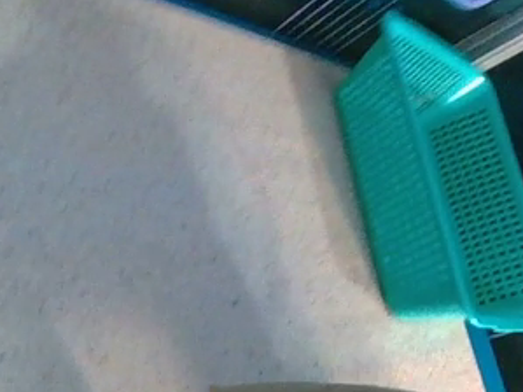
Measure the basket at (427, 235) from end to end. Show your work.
Real span ≈ 33.7 cm
Opposite edges: (385, 17), (480, 326)
Span in the image = √((480 − 385)² + (326 − 17)²) = 323 px
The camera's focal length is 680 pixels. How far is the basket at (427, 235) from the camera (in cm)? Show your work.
Depth = focal length × real span / span in the image = 680 × 33.7 / 323 = 70.9 cm
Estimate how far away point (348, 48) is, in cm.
82.7
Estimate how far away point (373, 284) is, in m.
0.724
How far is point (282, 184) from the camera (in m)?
0.659
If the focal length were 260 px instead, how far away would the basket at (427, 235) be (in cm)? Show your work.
Depth = focal length × real span / span in the image = 260 × 33.7 / 323 = 27.1 cm
